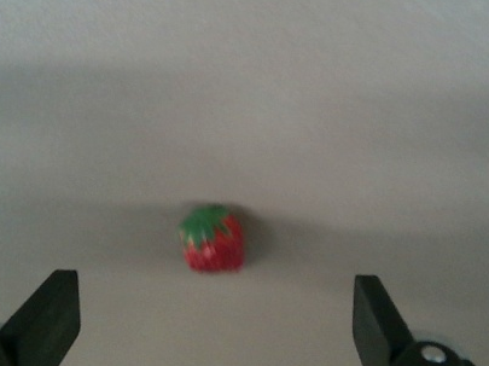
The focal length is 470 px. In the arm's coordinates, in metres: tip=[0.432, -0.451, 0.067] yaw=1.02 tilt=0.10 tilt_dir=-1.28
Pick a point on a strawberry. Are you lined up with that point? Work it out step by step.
Strawberry: at (211, 232)
Spot straight below the gripper: (231, 239)
Offset right in the image ≈ -0.009 m
Offset up in the image ≈ 0.004 m
Image right, in the arm's axes = (cos(yaw), sin(yaw)) = (cos(1.02), sin(1.02)) = (0.523, 0.852)
Image up, in the arm's axes = (-sin(yaw), cos(yaw)) = (-0.852, 0.523)
Move = offset right × image right + offset up × image up = -0.009 × (0.523, 0.852) + 0.004 × (-0.852, 0.523) = (-0.008, -0.006) m
Goal = tip + move = (0.432, -0.451) + (-0.008, -0.006) = (0.424, -0.457) m
Length of the move = √((-0.008)² + (-0.006)²) = 0.010 m
Lined up (within 0.02 m)? 0.010 < 0.02, so yes
